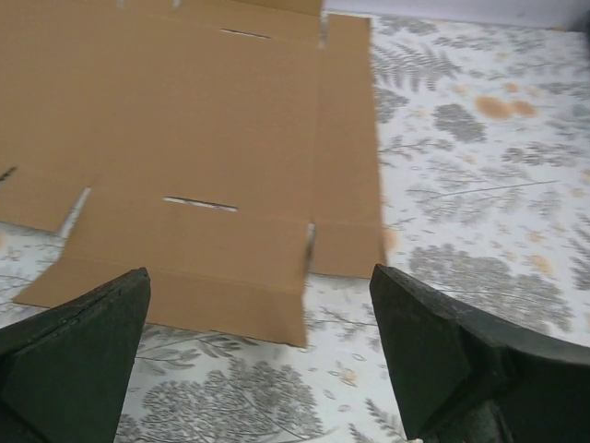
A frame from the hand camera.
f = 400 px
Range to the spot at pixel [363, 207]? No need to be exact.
34cm.
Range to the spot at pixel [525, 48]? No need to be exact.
56cm.
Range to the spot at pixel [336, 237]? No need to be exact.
31cm.
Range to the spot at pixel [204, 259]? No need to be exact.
29cm.
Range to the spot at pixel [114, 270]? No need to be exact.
27cm.
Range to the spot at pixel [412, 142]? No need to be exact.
41cm.
